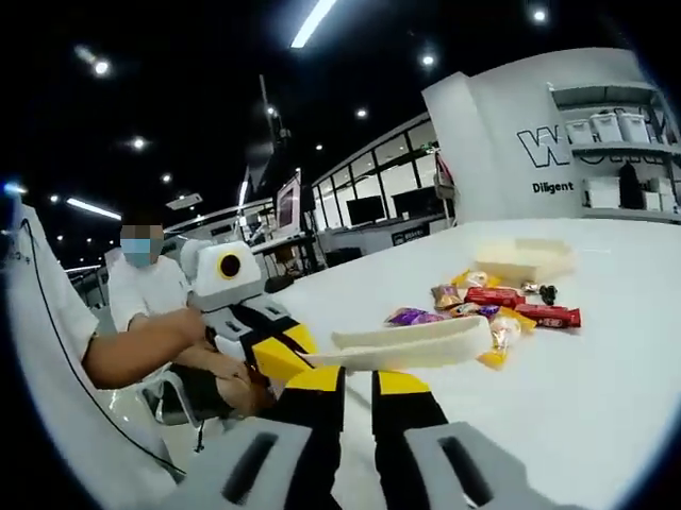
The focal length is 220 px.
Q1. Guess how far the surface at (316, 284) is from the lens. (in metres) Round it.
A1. 0.57

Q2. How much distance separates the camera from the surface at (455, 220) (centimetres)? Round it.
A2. 260

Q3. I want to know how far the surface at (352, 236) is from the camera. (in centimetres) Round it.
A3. 282

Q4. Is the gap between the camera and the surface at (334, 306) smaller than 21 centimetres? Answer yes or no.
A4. No

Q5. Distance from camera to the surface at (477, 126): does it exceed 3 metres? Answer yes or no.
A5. No

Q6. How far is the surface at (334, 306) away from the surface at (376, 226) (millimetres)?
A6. 2226

